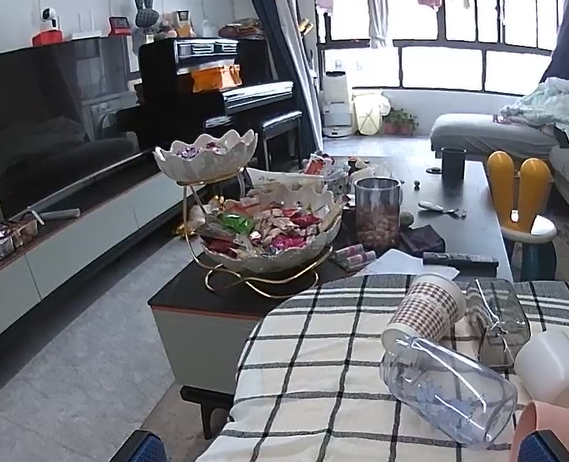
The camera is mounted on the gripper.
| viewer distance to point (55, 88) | 5.7 ft |
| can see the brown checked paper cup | yes |
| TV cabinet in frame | yes |
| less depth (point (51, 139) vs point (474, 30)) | point (51, 139) |
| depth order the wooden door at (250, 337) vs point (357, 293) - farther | wooden door not found |
